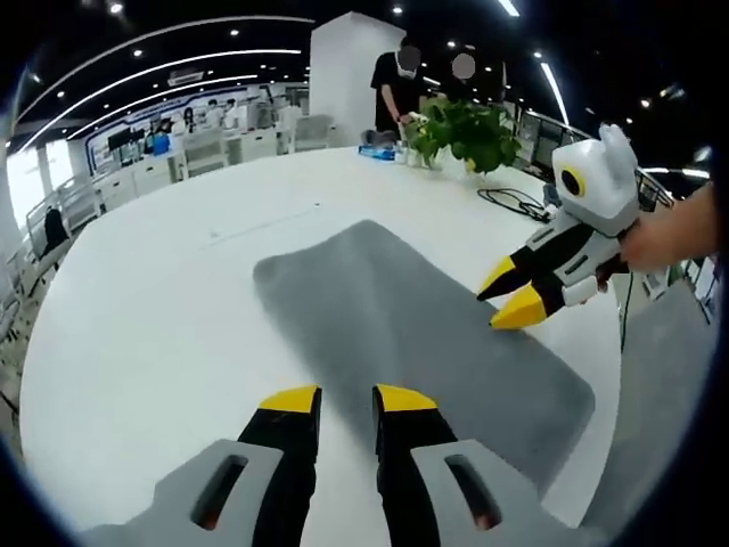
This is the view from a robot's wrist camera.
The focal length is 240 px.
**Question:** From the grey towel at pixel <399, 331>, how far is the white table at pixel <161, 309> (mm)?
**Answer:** Somewhere around 268 mm.

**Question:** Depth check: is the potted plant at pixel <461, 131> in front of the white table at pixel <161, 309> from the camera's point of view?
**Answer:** no

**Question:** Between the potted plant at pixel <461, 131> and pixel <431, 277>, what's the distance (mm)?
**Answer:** Close to 560 mm.

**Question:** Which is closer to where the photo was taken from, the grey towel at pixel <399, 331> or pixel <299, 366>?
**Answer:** Pixel <299, 366> is the nearer one.

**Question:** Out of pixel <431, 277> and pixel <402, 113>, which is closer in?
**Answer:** I'd say pixel <431, 277>.

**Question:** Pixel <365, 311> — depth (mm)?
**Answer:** Estimated at 234 mm.

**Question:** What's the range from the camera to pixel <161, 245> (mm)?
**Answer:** It's roughly 323 mm from the lens.

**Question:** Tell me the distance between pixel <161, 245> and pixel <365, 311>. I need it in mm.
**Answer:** Looks like 376 mm.

